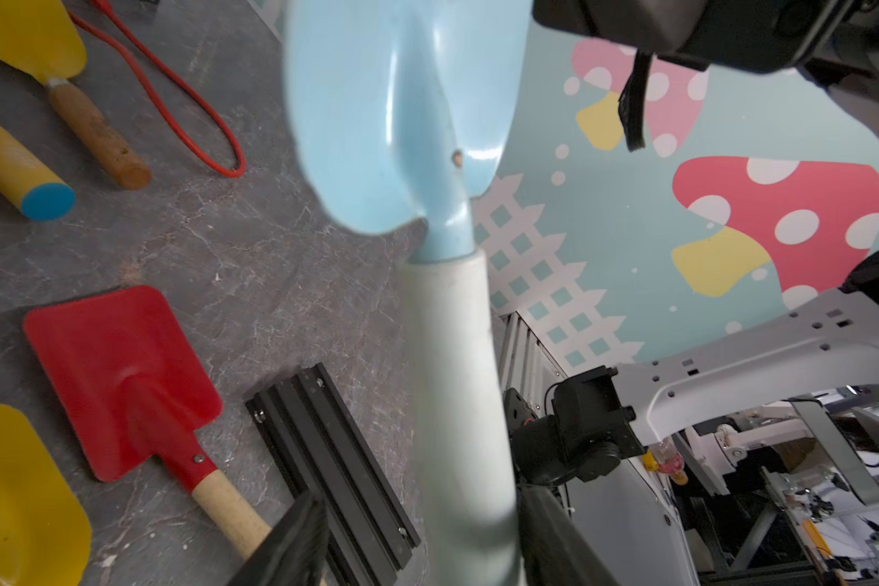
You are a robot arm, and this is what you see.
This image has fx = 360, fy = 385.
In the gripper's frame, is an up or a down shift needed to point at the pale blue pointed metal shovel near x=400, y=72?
up
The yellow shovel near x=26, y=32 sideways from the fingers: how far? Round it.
0.28 metres to the left
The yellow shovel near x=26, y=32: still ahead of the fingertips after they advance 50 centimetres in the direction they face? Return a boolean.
false
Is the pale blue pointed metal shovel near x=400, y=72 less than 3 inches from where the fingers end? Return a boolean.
false
